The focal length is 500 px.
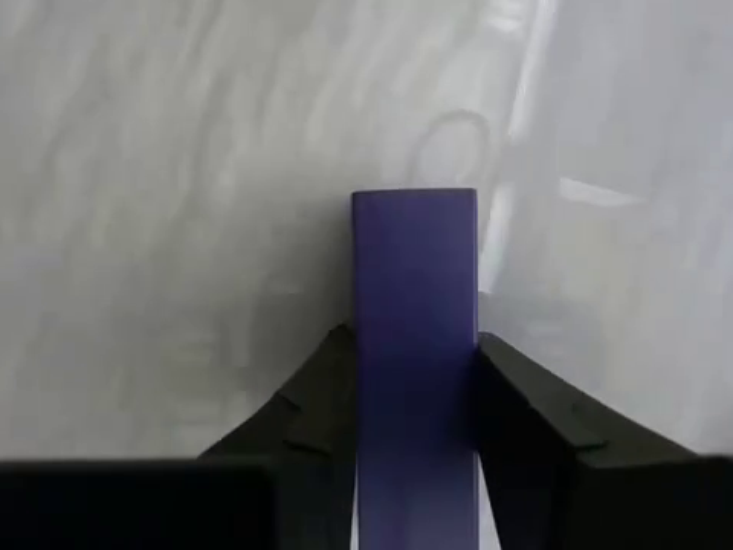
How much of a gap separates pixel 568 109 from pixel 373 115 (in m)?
0.040

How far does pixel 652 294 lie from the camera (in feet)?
0.342

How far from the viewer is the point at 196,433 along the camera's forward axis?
0.103 meters

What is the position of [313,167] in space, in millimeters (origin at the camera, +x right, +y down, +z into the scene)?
(-11, -22, 101)

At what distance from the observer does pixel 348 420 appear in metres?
0.081

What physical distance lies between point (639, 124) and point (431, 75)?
4.4 centimetres

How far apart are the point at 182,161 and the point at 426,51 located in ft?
0.178

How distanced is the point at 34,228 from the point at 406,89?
0.267 feet

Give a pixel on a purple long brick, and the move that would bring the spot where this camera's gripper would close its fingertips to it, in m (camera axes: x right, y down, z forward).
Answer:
(414, 336), offset (0.000, -0.007, -0.020)

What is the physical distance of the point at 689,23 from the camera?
102 mm

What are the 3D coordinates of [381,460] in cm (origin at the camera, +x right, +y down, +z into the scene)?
(0.3, 3.4, 9.0)

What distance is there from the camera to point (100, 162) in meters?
0.100

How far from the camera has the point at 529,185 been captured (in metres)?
0.102

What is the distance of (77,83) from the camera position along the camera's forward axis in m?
0.099

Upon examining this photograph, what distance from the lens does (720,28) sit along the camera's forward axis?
0.102 m
